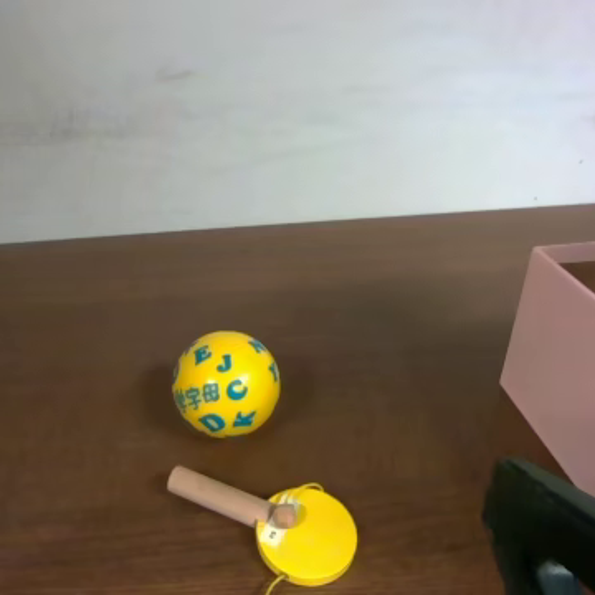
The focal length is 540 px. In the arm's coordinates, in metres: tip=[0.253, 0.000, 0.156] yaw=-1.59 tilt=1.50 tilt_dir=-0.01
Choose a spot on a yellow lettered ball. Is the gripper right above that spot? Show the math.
Yellow lettered ball: pixel (227, 384)
Where the gripper would land: below the image
Error right in the image ≈ -0.011 m
Error up in the image ≈ 0.172 m
Image right, in the arm's axes = (cos(yaw), sin(yaw)) = (cos(-1.59), sin(-1.59)) = (-0.019, -1.000)
Image up, in the arm's axes = (-sin(yaw), cos(yaw)) = (1.000, -0.019)
Move = error right * image right + error up * image up = -0.011 * (-0.019, -1.000) + 0.172 * (1.000, -0.019) = (0.172, 0.008) m
Target = tip + move = (0.253, 0.000) + (0.172, 0.008) = (0.425, 0.008) m
Distance to move = sqrt(0.172^2 + 0.008^2) = 0.172 m
Lined up (within 0.02 m)? 0.172 >= 0.02, so no
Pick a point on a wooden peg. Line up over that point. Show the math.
Wooden peg: pixel (222, 498)
Where the gripper would land: below the image
Error right in the image ≈ -0.015 m
Error up in the image ≈ 0.126 m
Image right, in the arm's axes = (cos(yaw), sin(yaw)) = (cos(-1.59), sin(-1.59)) = (-0.019, -1.000)
Image up, in the arm's axes = (-sin(yaw), cos(yaw)) = (1.000, -0.019)
Move = error right * image right + error up * image up = -0.015 * (-0.019, -1.000) + 0.126 * (1.000, -0.019) = (0.126, 0.013) m
Target = tip + move = (0.253, 0.000) + (0.126, 0.013) = (0.379, 0.013) m
Distance to move = sqrt(0.126^2 + 0.013^2) = 0.127 m
Lined up to begin with (within 0.02 m)? 0.127 >= 0.02, so no
